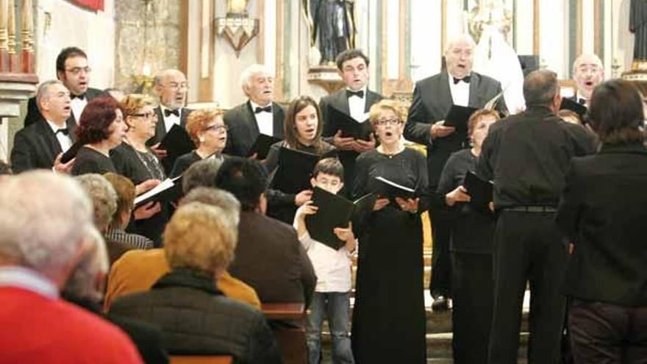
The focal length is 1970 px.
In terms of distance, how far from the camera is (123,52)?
1792 cm

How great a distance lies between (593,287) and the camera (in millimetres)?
6971

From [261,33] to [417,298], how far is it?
9.03 m

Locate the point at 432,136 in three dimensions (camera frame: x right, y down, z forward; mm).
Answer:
(598, -250, 10768)

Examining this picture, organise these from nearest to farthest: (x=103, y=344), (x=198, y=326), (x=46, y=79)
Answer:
(x=103, y=344)
(x=198, y=326)
(x=46, y=79)

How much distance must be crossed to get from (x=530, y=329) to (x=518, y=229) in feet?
1.90

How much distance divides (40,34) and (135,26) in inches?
185

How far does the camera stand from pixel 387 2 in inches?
757

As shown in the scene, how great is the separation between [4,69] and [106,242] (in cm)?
363

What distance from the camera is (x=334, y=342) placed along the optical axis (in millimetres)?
9715

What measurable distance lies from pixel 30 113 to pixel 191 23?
8150 millimetres

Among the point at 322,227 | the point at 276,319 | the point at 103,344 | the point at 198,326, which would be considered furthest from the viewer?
the point at 322,227

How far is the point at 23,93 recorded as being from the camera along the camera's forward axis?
33.5ft

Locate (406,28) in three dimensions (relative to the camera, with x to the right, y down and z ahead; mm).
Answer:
(809, -1503, 19229)

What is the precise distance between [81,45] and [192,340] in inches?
419

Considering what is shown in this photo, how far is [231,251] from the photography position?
17.8 feet

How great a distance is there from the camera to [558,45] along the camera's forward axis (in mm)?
19537

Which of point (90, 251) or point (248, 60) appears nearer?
point (90, 251)

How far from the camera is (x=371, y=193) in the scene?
9.37 m

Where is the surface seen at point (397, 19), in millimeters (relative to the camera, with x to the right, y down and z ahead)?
(722, -1588, 19217)

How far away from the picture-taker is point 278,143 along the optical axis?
10.3 metres

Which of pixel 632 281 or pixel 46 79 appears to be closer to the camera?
pixel 632 281

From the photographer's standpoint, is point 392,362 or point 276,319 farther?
point 392,362
